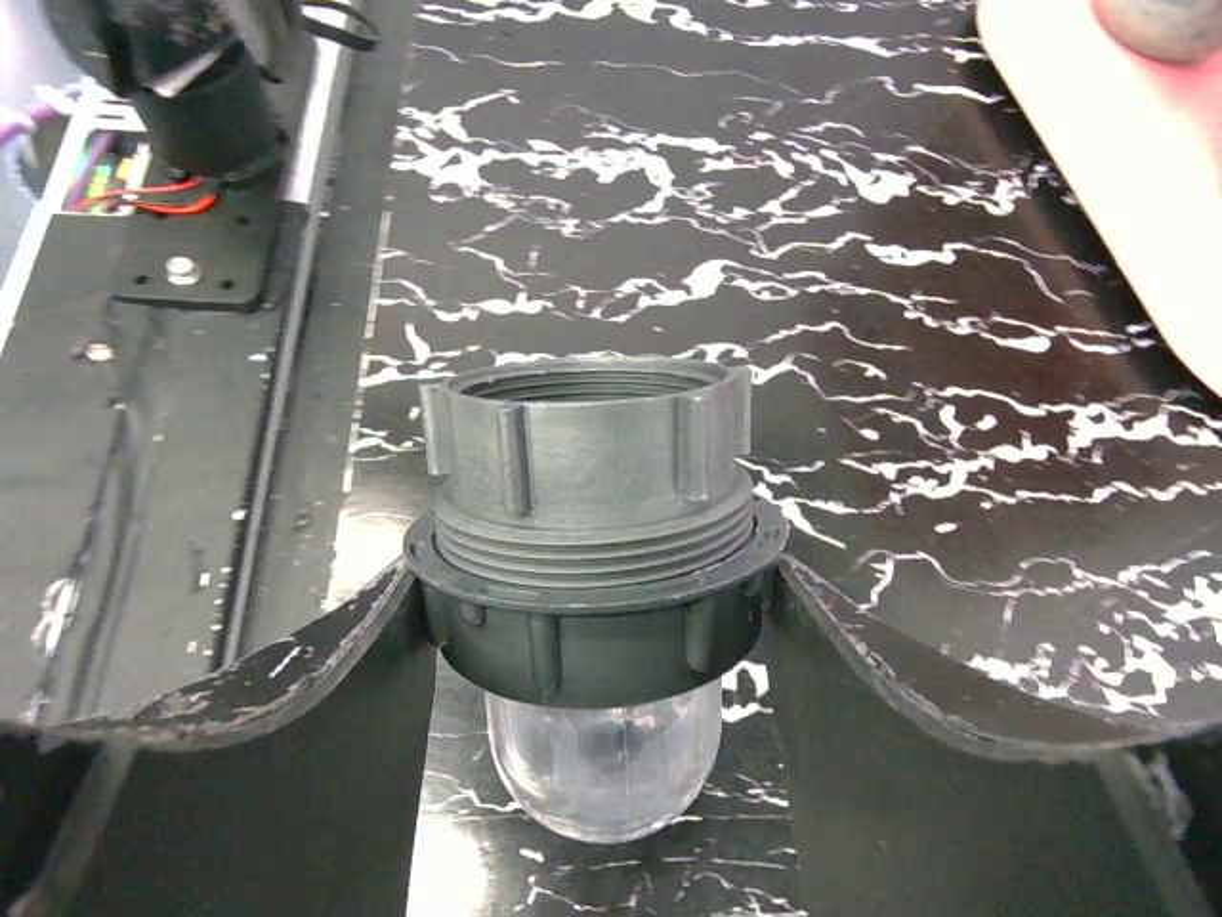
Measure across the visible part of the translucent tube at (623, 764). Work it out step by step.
Physical size ~ 4.1 cm
Edges: (499, 772), (714, 759)
Size in the image = sqrt((714 - 499)**2 + (772 - 759)**2) = 215 px
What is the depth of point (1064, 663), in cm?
34.9
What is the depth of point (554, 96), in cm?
45.1
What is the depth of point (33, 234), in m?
0.37
